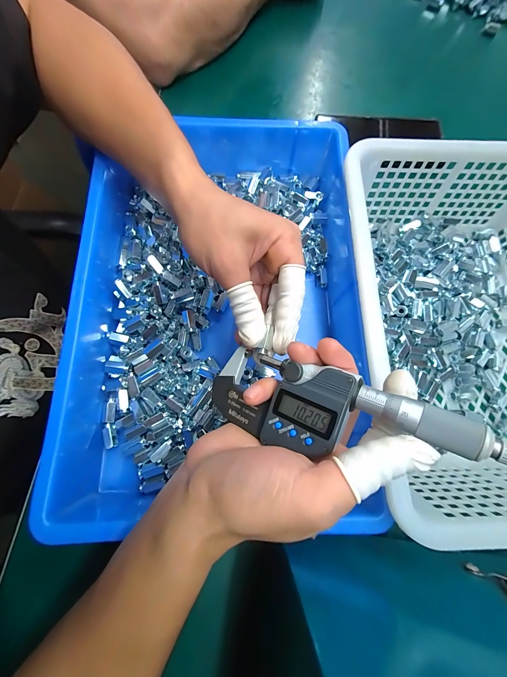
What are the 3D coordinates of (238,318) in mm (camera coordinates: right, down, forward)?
(-10, -13, 179)

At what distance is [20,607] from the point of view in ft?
0.672

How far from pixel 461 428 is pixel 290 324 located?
103 millimetres

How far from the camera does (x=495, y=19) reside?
0.419 metres

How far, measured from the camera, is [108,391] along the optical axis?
0.802 feet

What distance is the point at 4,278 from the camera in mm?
252

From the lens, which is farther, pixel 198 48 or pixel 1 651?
pixel 198 48

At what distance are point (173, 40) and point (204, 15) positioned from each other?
0.047m

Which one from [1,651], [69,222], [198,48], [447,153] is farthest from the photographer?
[69,222]

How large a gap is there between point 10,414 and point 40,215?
14.15 inches

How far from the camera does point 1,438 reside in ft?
0.783

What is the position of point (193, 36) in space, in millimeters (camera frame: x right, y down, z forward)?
(-74, -369, 328)

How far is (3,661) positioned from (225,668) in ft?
0.541

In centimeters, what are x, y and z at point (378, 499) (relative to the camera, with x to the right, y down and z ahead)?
(8.8, 11.2, 18.8)

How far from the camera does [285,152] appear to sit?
30.3 centimetres

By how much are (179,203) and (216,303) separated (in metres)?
0.115

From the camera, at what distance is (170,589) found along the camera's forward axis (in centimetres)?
12.5

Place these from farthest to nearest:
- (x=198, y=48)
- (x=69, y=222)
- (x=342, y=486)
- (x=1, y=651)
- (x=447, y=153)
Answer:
(x=69, y=222), (x=198, y=48), (x=447, y=153), (x=1, y=651), (x=342, y=486)

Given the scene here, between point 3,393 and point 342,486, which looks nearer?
point 342,486

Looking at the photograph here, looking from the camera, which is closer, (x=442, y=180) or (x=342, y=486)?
(x=342, y=486)

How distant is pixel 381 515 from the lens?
0.184 m

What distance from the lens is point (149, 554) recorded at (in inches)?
5.19
